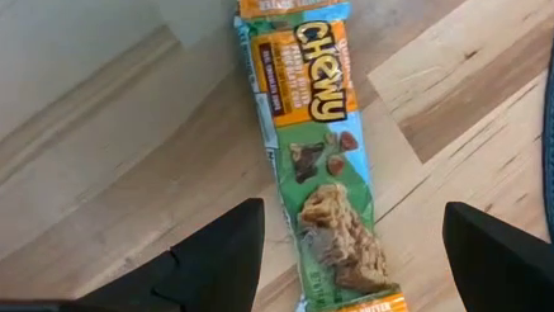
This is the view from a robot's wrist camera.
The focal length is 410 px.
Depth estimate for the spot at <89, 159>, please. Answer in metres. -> 0.149
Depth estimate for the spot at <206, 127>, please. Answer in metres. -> 0.151
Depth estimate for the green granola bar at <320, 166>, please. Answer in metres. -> 0.142
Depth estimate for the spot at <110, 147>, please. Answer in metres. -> 0.149
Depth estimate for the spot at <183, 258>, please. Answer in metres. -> 0.073
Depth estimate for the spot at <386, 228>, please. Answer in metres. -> 0.168
